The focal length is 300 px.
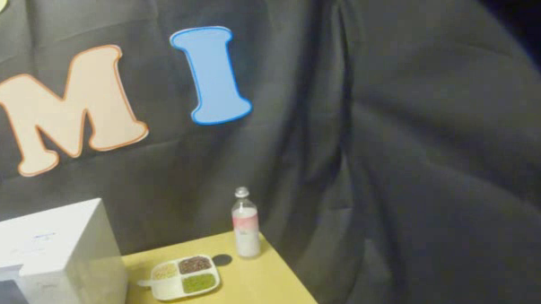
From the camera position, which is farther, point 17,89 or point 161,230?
point 161,230

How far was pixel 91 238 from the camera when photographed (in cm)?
39.7

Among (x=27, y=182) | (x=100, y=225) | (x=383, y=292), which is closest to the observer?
(x=100, y=225)

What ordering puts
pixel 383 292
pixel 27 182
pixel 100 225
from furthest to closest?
pixel 383 292
pixel 27 182
pixel 100 225

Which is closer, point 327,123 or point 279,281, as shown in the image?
point 279,281

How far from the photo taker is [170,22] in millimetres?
642

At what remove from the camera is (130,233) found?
67.6 cm

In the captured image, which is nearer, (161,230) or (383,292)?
(161,230)

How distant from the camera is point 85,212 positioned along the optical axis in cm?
44.6

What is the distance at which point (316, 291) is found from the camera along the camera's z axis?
93.5cm

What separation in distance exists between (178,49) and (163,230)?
1.824 ft

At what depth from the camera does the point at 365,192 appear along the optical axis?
861 mm

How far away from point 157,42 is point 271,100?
330 millimetres

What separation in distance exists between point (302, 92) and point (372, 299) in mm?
772

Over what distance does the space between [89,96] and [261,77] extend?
43.9 centimetres

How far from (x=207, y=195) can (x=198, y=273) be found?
0.243 m

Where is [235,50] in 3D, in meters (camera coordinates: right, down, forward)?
(-0.063, -0.304, 0.717)

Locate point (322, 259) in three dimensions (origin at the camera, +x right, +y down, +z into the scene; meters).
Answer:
(0.202, 0.394, 0.926)

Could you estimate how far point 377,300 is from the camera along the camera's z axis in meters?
0.829

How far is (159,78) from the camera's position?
0.651 meters

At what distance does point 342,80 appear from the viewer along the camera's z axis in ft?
2.715

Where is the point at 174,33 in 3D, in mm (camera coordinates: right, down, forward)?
(-197, -351, 646)

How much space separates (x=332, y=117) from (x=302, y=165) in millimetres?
191
